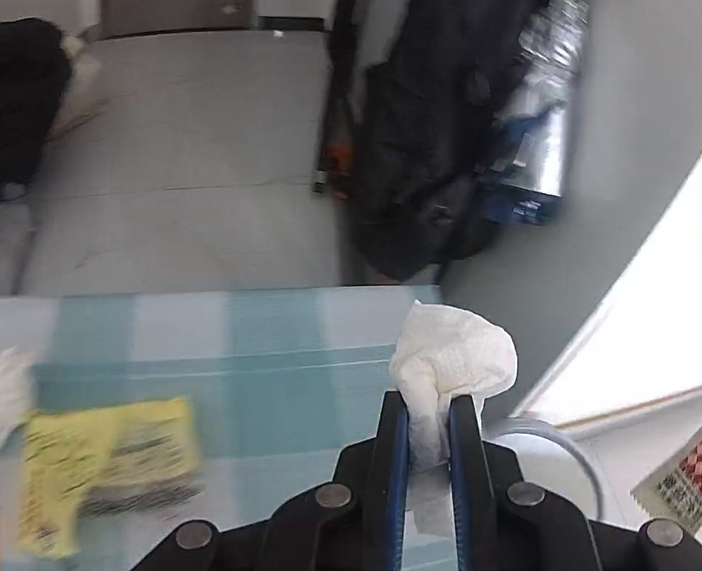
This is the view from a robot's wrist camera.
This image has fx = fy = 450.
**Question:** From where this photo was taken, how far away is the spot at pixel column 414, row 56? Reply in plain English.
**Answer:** 14.4 inches.

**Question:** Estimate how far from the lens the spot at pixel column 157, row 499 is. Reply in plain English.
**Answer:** About 8.5 inches.

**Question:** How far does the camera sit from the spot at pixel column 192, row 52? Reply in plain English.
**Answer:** Depth: 68.4 inches.

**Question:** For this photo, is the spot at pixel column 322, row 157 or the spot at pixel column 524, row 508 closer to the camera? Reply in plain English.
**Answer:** The spot at pixel column 524, row 508 is nearer.

